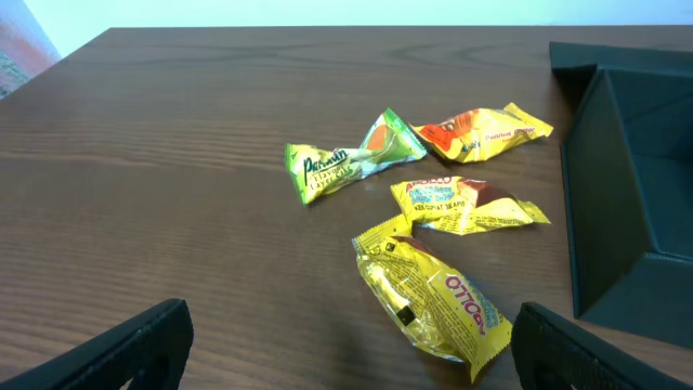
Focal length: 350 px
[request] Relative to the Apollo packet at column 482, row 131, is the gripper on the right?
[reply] No.
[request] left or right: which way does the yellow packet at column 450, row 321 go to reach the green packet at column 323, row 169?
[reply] left
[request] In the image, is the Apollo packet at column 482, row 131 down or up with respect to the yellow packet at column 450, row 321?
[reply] up
